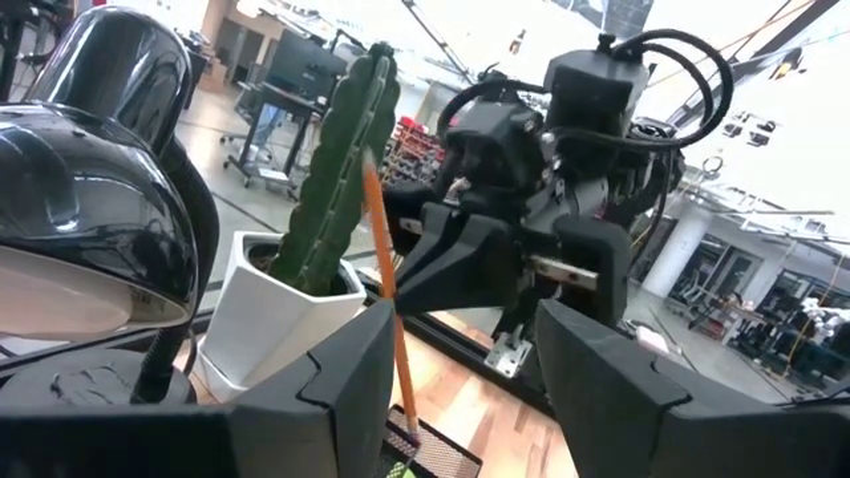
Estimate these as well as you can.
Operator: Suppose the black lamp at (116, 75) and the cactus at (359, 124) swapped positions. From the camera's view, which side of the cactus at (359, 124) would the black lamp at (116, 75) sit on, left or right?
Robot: Right
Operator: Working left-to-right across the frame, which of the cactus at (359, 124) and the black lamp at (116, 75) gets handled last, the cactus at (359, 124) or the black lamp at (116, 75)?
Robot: The cactus
